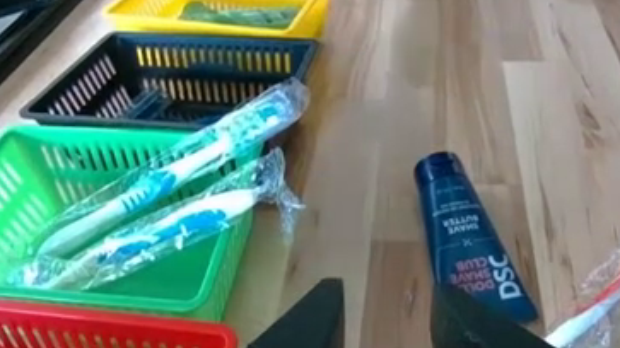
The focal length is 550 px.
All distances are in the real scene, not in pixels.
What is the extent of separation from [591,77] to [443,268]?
0.751 ft

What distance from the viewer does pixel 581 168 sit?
1.093ft

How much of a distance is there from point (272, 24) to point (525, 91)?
20.3 centimetres

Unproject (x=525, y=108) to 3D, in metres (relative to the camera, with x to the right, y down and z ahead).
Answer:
(0.150, -0.046, 0.384)

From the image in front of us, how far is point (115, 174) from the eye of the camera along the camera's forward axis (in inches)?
12.70

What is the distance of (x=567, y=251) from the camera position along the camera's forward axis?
285 millimetres

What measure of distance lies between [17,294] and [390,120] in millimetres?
253

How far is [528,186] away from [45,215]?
0.28 meters

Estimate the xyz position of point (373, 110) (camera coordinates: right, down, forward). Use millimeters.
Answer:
(45, -45, 400)

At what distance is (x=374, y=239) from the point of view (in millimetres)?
306

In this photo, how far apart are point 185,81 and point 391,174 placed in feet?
0.55

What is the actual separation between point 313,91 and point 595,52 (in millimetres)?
225

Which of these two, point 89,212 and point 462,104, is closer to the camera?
point 89,212

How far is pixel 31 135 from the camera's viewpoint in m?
0.31

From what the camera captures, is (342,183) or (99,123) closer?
(99,123)

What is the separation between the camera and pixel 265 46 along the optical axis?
1.262 ft

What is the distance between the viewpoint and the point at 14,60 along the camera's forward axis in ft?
1.63

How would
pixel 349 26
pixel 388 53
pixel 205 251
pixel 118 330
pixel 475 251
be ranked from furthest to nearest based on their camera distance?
pixel 349 26
pixel 388 53
pixel 205 251
pixel 475 251
pixel 118 330

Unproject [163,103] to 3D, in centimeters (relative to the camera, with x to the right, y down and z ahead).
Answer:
(-10.3, -4.9, 40.1)

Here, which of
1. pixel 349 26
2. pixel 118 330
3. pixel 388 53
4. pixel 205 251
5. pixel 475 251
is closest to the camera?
pixel 118 330

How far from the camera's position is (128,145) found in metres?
0.31

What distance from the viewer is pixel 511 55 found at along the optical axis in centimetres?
43.9

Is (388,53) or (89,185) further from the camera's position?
(388,53)
